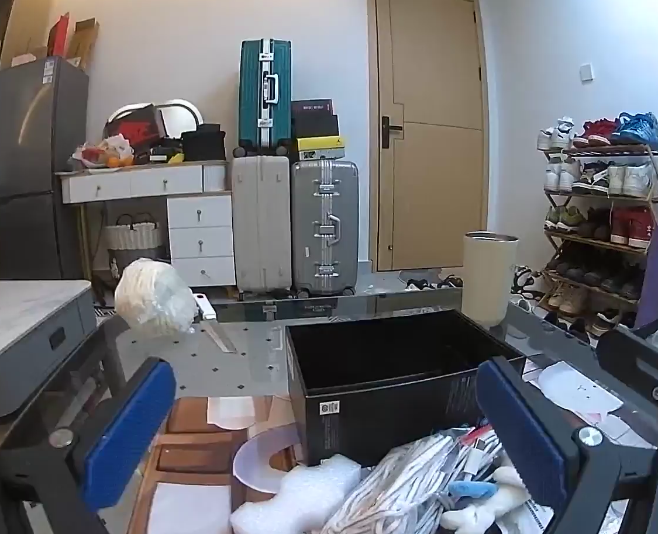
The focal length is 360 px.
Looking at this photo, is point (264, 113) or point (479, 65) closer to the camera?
point (264, 113)

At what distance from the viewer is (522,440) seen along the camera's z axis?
7.3 cm

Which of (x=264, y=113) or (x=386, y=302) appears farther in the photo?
(x=264, y=113)

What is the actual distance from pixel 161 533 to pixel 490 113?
2.78 metres

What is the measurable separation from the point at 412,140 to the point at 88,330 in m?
2.13

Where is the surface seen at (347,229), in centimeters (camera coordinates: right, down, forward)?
(9.5, -18.8, 182.1)

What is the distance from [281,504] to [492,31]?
299.7cm

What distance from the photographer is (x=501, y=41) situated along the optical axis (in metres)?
2.02

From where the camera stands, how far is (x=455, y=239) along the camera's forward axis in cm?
249.2

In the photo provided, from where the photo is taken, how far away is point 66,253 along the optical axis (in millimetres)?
1615

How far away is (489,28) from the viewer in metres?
2.09

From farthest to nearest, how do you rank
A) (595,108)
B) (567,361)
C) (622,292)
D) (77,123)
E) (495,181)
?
1. (495,181)
2. (77,123)
3. (595,108)
4. (622,292)
5. (567,361)

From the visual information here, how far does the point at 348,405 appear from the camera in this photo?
21.4 cm

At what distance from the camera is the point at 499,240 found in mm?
469

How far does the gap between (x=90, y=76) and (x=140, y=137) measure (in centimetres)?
74.4

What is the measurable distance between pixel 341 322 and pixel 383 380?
7.8cm

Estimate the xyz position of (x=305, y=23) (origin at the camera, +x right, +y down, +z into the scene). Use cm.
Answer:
(-14.9, -157.3, 193.2)

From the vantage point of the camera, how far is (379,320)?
327 millimetres

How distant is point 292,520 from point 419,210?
7.762 ft

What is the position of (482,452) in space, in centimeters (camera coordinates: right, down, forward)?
(9.5, 11.6, 18.8)

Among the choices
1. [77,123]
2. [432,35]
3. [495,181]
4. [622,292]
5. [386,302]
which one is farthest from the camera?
[495,181]

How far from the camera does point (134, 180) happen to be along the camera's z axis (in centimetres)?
158.2
